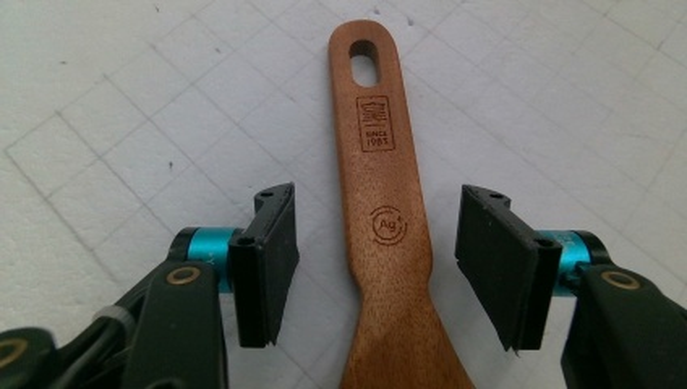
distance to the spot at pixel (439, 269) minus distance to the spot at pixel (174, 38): -2.2 centimetres
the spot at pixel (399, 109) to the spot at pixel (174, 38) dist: 8.9 centimetres
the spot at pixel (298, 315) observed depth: 10.4 centimetres
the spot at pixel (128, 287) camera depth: 10.4 centimetres
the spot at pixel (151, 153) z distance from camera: 11.7 centimetres
